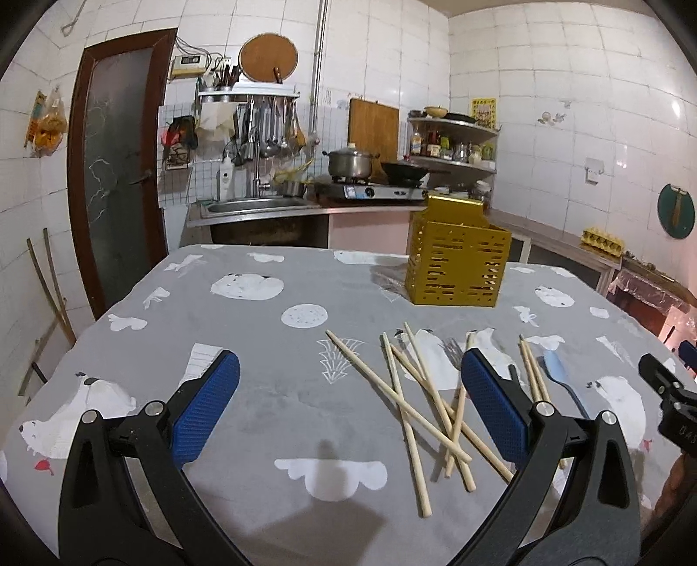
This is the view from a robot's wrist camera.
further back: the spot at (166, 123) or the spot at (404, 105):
The spot at (404, 105)
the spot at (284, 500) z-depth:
5.0 inches
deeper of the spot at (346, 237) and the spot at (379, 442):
The spot at (346, 237)
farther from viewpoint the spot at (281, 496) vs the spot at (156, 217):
The spot at (156, 217)
